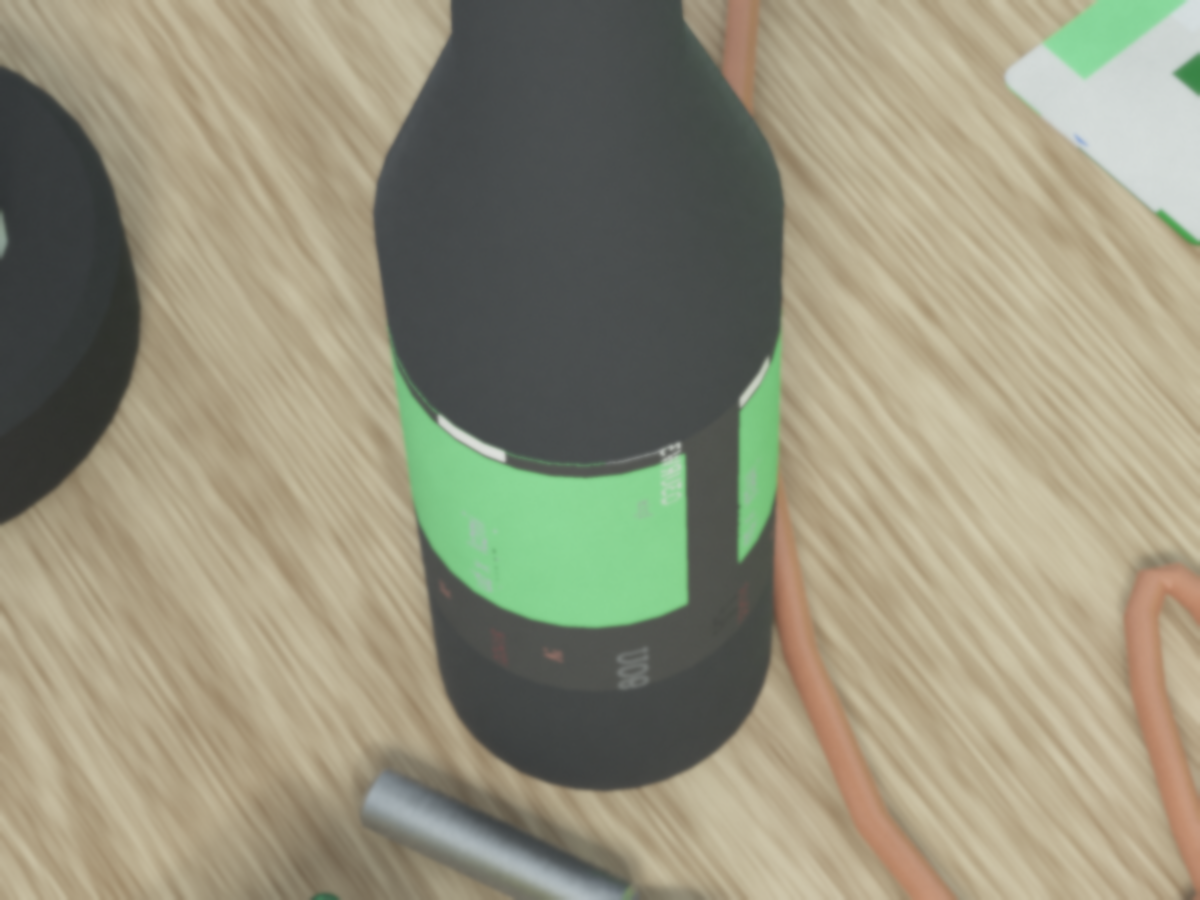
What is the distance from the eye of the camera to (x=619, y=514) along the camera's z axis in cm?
54.7

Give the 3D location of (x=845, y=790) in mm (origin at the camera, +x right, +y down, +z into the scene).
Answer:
(42, 59, 626)

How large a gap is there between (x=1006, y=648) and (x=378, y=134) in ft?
0.53

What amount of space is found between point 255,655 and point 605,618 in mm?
96

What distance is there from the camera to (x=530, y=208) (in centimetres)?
49.4

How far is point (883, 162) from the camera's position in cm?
69.7

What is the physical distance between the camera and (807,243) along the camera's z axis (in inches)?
27.09

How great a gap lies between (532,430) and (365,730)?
129 millimetres

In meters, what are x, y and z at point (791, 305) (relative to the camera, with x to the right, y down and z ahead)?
(0.036, -0.027, 0.681)

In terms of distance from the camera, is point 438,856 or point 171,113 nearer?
point 438,856

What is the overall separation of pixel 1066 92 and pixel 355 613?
174 millimetres

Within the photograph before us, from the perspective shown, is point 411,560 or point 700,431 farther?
point 411,560

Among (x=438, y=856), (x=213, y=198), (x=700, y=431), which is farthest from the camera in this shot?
(x=213, y=198)

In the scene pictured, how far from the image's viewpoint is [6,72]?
672 mm

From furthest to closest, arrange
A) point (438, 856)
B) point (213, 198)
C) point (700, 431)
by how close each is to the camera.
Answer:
1. point (213, 198)
2. point (438, 856)
3. point (700, 431)

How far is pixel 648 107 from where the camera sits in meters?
0.49

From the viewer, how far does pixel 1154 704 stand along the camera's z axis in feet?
2.07

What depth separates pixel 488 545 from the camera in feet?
1.85

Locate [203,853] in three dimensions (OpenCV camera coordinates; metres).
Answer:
(-0.069, 0.070, 0.629)

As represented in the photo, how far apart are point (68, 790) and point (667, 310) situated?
182 mm

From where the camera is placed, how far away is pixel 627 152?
1.605 feet

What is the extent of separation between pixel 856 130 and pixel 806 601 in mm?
105

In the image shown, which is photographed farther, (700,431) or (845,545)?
(845,545)
